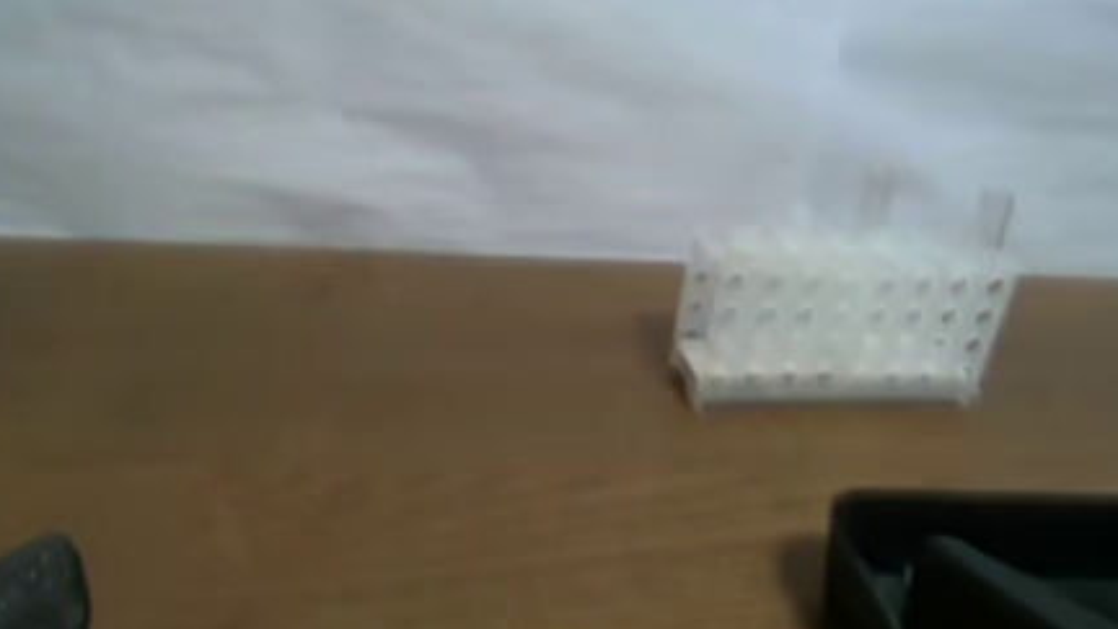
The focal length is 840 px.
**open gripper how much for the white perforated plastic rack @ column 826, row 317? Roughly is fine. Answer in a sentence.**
The span of the white perforated plastic rack @ column 826, row 317 from edge to edge is 10 centimeters.

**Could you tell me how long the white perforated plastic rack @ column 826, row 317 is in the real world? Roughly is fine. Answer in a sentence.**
The overall length of the white perforated plastic rack @ column 826, row 317 works out to 18 centimeters.

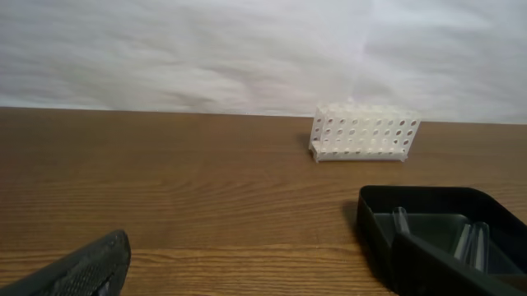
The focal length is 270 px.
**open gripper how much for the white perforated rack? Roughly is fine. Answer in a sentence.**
The span of the white perforated rack from edge to edge is 10 centimeters.

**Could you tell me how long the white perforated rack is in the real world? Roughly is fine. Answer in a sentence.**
The overall length of the white perforated rack works out to 19 centimeters.

